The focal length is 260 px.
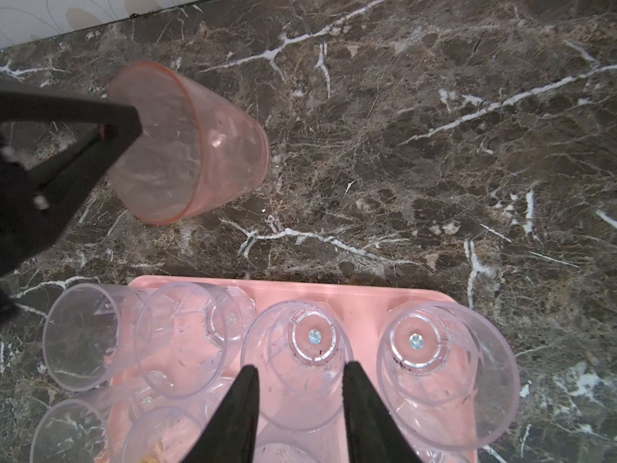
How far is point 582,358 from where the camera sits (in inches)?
9.19

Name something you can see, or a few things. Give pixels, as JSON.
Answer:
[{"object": "pink glass", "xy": [203, 147]}]

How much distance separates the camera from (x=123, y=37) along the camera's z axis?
380mm

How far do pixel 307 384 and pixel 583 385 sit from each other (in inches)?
9.37

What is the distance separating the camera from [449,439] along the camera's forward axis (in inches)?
6.58

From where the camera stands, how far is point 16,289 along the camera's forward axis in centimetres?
35.4

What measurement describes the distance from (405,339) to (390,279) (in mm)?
55

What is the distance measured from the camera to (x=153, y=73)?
127 mm

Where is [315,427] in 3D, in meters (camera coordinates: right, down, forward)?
(0.004, 0.124, 0.176)

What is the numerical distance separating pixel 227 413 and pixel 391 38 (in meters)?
0.367

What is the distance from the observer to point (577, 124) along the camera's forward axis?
0.846 feet

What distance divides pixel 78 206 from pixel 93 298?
166 millimetres

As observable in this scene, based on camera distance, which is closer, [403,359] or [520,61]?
[403,359]

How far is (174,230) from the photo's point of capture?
1.054ft

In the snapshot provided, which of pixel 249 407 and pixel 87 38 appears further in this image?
pixel 87 38

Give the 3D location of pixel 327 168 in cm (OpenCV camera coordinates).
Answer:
(2.2, -6.7, 29.7)

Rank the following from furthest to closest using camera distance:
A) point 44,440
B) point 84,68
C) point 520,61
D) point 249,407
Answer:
point 84,68, point 520,61, point 44,440, point 249,407

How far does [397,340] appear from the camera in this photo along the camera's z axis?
0.833 feet
